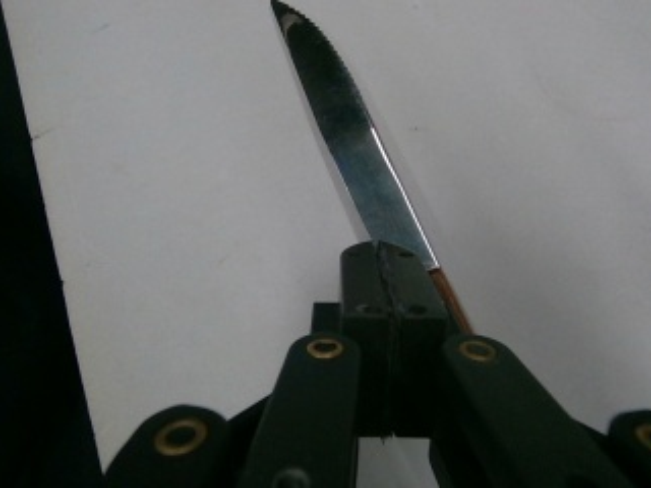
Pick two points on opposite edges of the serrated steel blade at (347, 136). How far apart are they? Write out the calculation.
Physical size ≈ 1.4 cm
Edge pixels: (328, 145), (372, 125)
Apparent size = √((372 - 328)² + (145 - 125)²) = 48 px
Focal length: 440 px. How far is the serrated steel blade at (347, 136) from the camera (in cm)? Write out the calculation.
Distance from the camera = focal length · physical size / apparent size = 440 · 1.4 / 48 = 12.8 cm
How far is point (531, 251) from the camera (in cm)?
11.3
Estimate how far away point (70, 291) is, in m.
0.117
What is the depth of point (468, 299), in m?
0.110
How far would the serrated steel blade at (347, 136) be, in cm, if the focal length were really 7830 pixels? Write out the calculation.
Distance from the camera = focal length · physical size / apparent size = 7830 · 1.4 / 48 = 228.4 cm
